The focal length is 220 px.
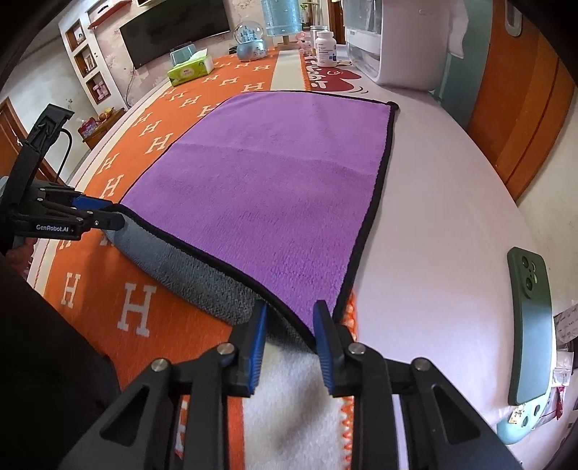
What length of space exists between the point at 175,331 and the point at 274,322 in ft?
0.26

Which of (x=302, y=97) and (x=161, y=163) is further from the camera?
(x=302, y=97)

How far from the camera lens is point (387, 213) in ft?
0.58

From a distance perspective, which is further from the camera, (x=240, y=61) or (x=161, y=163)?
(x=240, y=61)

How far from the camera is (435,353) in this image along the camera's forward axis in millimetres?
118

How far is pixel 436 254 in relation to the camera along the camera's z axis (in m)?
0.15

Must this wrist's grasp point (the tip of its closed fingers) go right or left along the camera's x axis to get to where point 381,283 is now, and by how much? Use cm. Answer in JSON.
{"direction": "right", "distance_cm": 6.5}

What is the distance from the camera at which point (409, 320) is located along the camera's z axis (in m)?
0.13

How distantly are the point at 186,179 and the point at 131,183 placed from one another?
11.5cm

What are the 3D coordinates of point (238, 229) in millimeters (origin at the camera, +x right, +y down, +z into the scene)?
(-42, -16, 178)

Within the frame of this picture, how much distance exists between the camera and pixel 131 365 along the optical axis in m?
0.13

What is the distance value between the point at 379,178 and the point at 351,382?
185mm

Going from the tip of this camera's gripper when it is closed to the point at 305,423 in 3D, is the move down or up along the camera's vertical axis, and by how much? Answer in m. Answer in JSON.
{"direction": "down", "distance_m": 0.073}

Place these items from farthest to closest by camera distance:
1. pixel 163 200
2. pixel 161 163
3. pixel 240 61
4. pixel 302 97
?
pixel 240 61
pixel 302 97
pixel 161 163
pixel 163 200

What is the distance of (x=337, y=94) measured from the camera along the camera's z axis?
28.8 centimetres

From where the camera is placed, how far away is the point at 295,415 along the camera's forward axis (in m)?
0.11

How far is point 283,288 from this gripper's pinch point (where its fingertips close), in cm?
2.2

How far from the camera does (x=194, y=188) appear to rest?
0.21m

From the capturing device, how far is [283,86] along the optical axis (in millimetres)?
341

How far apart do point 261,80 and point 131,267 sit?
44.9 cm

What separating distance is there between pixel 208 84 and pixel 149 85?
2.24 metres

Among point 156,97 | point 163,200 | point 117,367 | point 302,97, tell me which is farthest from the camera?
point 156,97

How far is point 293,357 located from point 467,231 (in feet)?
0.62

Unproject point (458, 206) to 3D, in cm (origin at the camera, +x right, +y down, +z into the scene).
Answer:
(17.1, -4.2, 17.4)

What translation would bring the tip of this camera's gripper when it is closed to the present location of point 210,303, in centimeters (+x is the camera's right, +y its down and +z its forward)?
(-5.7, 0.2, 1.5)

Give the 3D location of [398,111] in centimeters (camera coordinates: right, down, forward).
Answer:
(17.0, -21.4, 26.8)

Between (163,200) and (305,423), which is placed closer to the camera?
(305,423)
